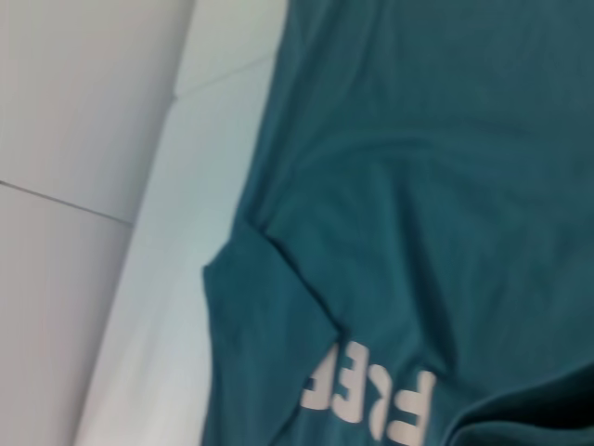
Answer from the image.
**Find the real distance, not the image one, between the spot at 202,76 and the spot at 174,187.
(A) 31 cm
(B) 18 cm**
B

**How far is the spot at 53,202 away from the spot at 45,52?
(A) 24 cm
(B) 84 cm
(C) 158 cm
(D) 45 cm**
A

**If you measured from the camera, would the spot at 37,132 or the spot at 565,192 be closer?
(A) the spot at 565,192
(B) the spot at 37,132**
A

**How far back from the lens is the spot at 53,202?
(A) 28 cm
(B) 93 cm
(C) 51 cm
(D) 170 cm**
B

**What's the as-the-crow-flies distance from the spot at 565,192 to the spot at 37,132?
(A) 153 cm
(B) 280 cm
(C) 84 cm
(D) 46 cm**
C

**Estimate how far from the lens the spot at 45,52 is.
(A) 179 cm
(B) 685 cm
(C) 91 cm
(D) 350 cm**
C

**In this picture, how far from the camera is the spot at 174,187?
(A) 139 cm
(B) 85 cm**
B

